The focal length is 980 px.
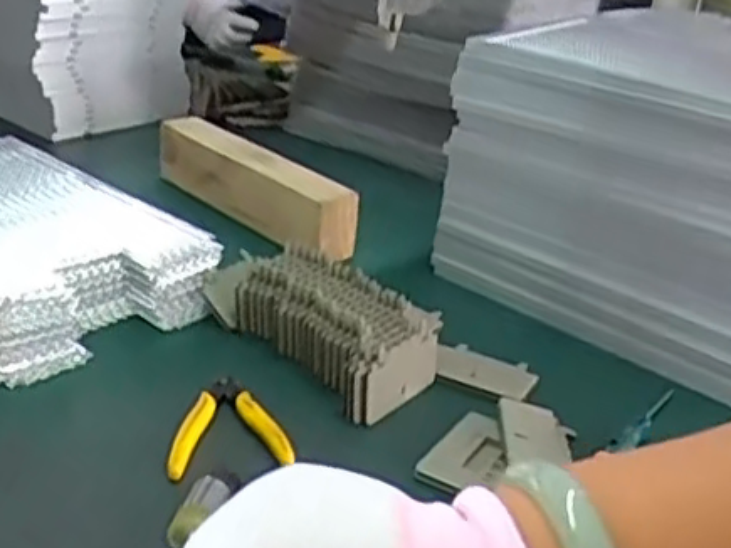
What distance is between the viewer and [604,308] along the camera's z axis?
779mm

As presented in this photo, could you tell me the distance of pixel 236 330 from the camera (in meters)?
0.781

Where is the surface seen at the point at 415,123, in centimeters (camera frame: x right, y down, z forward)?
(6.0, -17.8, 116.1)

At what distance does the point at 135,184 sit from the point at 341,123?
0.905 feet

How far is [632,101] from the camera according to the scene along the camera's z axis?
715 millimetres

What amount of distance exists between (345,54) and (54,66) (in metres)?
0.345

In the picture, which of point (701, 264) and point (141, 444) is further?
point (701, 264)

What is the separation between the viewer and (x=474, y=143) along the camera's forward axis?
827 mm

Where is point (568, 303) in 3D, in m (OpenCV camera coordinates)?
(0.167, 0.024, 0.804)

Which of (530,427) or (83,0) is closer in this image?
(530,427)

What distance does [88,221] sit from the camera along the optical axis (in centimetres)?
83.6

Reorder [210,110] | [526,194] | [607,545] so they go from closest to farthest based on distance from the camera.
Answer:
[607,545] < [526,194] < [210,110]

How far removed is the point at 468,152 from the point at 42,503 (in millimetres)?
446

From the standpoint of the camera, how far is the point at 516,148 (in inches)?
31.52

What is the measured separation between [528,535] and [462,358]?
45.2 cm

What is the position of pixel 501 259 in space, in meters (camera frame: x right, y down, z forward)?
(0.118, -0.012, 0.846)

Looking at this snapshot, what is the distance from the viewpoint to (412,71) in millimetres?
1147

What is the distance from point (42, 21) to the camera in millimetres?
1113

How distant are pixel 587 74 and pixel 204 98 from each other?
0.621 meters

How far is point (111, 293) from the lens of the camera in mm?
779

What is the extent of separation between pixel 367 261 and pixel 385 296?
0.218 metres

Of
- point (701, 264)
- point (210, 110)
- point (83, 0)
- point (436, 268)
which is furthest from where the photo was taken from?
point (210, 110)

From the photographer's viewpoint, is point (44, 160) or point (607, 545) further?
point (44, 160)
